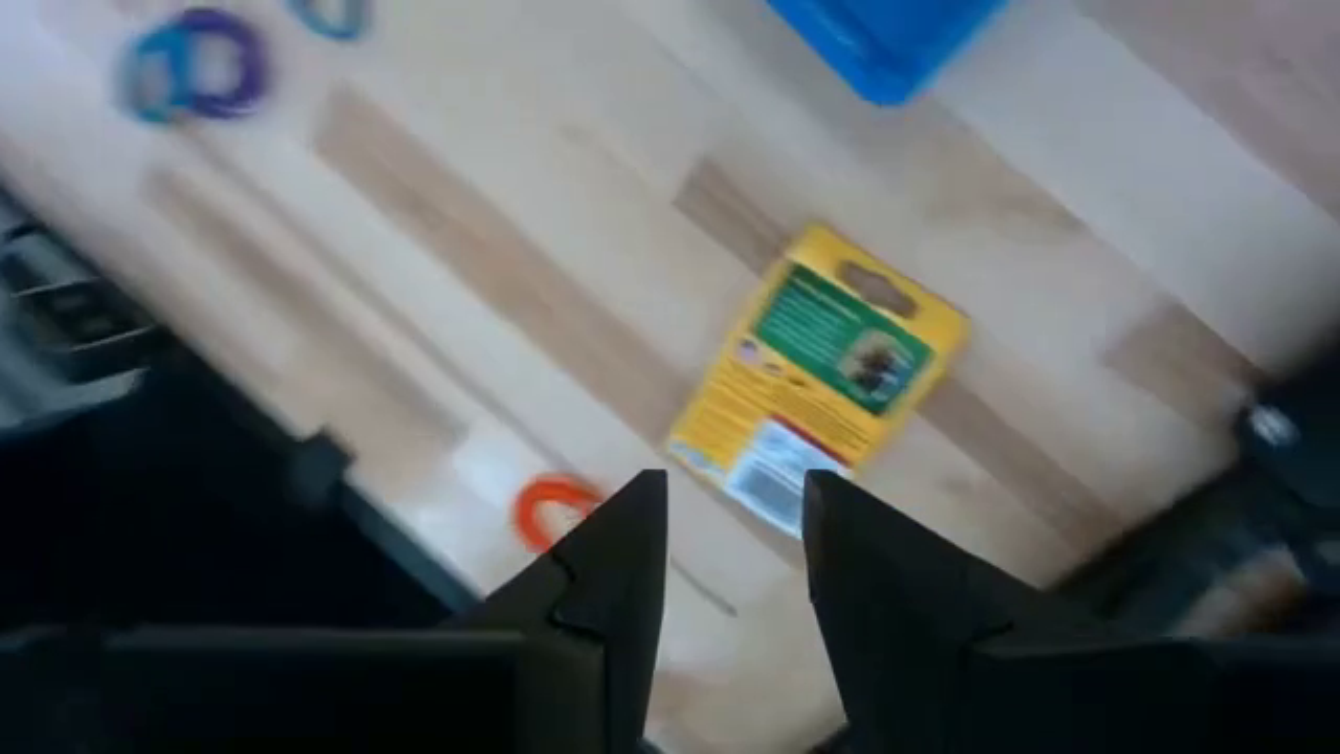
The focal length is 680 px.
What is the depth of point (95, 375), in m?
0.34
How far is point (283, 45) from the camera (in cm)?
29.9
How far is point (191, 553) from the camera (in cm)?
38.7
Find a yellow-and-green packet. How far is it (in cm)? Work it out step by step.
Location: (828, 378)
Endpoints: (736, 501), (892, 268)
Size in the image = sqrt((892 - 736)^2 + (501 - 268)^2) = 280 px
True size: about 11.4 cm
Depth = focal length * true size / size in the image = 680 * 11.4 / 280 = 27.7 cm
